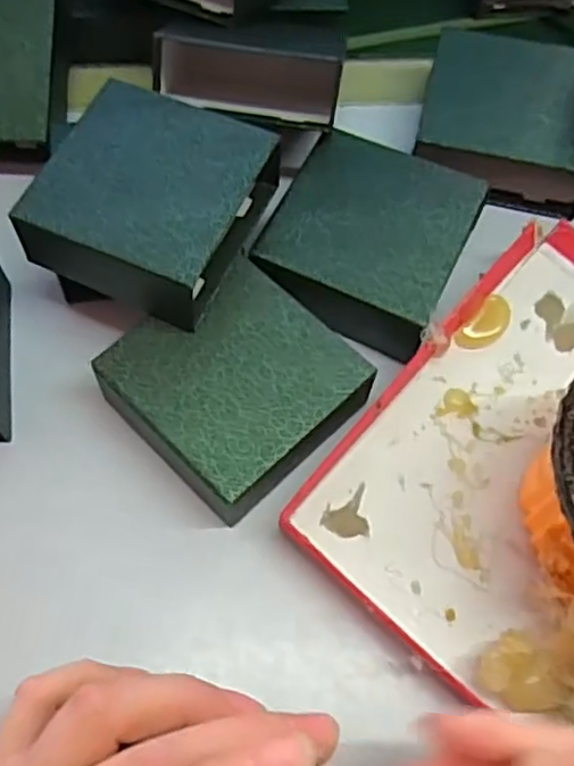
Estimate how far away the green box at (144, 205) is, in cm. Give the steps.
Endpoints: (197, 107), (90, 290)
Physical size: about 9.8 cm
Size in pixels = sqrt((197 - 90)^2 + (290 - 107)^2) = 212 px
Focal length: about 750 px
Distance = focal length * physical size / size in pixels = 750 * 9.8 / 212 = 34.7 cm
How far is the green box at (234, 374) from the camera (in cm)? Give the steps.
Endpoints: (146, 319), (291, 471)
Physical size: about 9.7 cm
Size in pixels = sqrt((291 - 146)^2 + (471 - 319)^2) = 210 px
Distance = focal length * physical size / size in pixels = 750 * 9.7 / 210 = 34.6 cm
